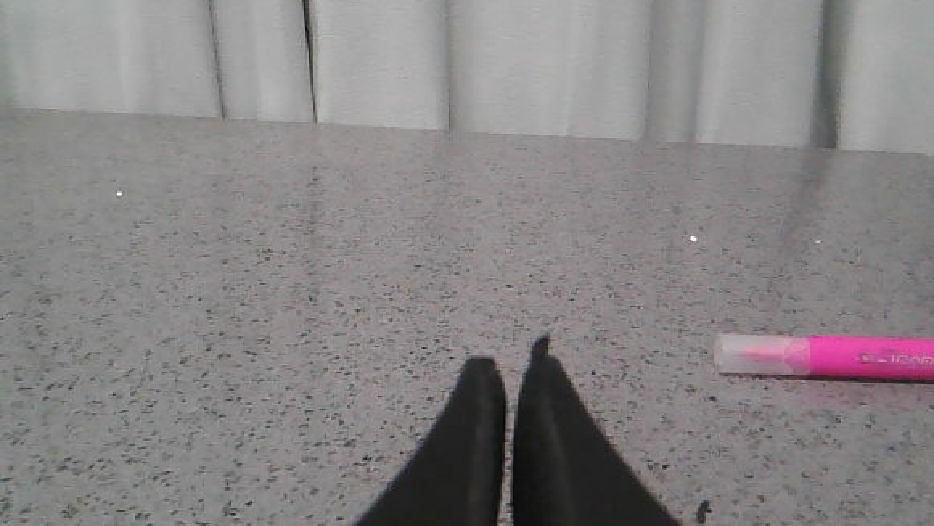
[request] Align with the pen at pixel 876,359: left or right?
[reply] Right, I think.
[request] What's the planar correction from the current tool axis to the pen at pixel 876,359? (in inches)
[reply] It's 5.7 in to the right and 4.0 in down.
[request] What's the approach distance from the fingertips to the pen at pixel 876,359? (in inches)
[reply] About 6.7 in, forward only.
